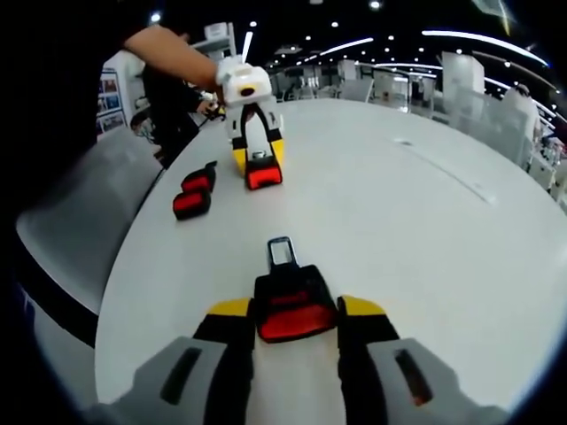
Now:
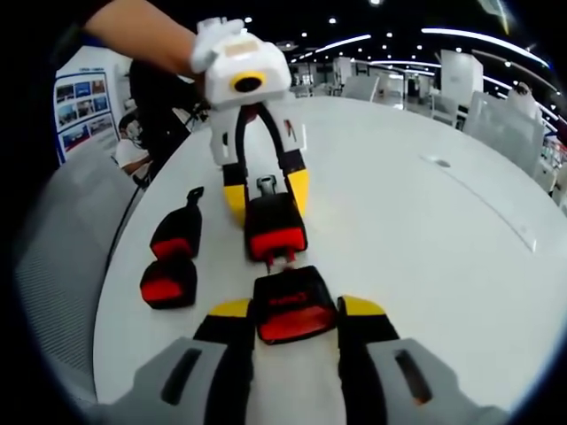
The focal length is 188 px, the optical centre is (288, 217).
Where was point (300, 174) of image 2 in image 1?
[279, 142]
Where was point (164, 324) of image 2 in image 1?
[183, 231]
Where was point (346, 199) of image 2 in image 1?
[316, 163]
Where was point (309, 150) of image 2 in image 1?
[298, 137]
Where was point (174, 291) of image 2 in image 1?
[196, 203]
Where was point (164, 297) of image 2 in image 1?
[188, 207]
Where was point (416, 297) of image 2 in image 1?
[354, 210]
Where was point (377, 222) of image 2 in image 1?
[334, 174]
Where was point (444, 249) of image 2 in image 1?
[385, 189]
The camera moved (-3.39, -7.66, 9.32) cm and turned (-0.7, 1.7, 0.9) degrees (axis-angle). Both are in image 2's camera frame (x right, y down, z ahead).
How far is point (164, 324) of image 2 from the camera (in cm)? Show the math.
In image 1: (183, 231)
Lens distortion: too large to triangulate
Depth ~ 11.7 cm
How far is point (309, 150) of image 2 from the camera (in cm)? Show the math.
In image 1: (298, 137)
Lens distortion: too large to triangulate
Depth ~ 35.6 cm
